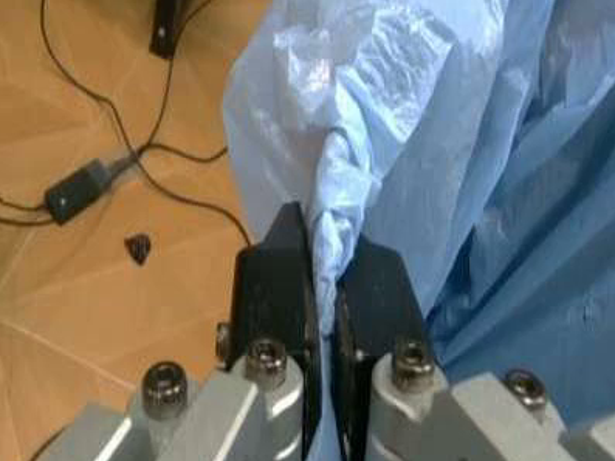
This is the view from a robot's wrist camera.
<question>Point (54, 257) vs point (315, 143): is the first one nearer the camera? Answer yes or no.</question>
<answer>No</answer>
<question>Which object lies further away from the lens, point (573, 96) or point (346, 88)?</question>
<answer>Point (573, 96)</answer>
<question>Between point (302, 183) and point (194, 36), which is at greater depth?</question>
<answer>Point (194, 36)</answer>
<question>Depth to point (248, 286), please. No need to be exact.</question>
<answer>0.10 meters</answer>
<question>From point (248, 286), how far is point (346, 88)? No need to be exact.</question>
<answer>0.04 meters</answer>
